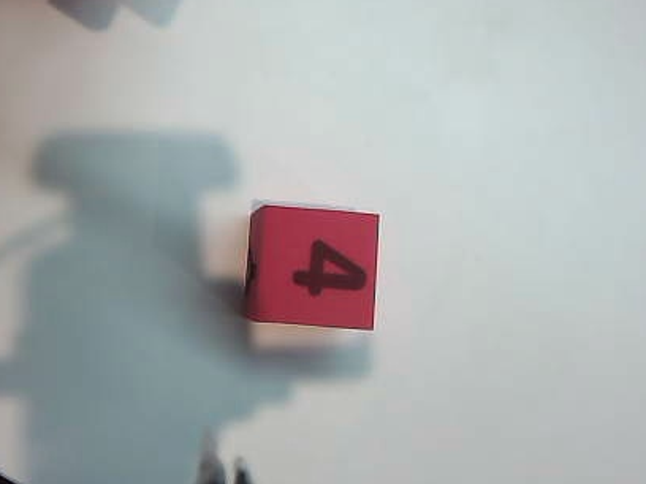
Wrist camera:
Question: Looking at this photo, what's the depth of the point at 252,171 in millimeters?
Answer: 351 mm

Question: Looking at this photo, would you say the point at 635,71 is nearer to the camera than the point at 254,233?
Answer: No

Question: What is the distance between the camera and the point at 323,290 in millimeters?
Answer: 304 mm

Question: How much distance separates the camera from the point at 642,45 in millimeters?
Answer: 402 mm

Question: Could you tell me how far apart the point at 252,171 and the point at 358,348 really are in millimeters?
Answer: 102 mm

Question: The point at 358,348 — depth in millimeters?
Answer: 357 mm

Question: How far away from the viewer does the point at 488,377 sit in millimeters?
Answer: 371 mm

